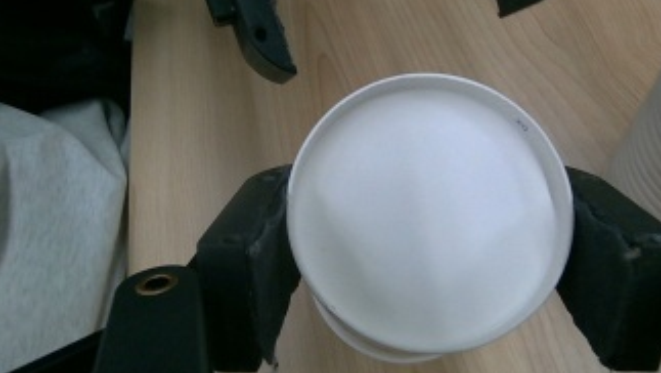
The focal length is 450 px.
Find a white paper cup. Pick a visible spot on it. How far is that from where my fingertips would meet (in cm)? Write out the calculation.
Where the fingertips would meet: at (418, 199), depth ~ 11.2 cm
White paper cup: at (430, 212), depth ~ 7.2 cm
Forward = object depth - fingertip depth = 7.2 - 11.2 = -4.0 cm
Right of the fingertips ~ -0.1 cm
Down from the fingertips ~ 0.0 cm
Distance = sqrt(forward**2 + right**2 + down**2) = sqrt((-4.0)**2 + (-0.1)**2 + 0.0**2) = 4.0 cm
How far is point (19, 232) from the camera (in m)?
0.22
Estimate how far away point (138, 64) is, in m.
0.30
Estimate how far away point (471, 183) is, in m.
0.07
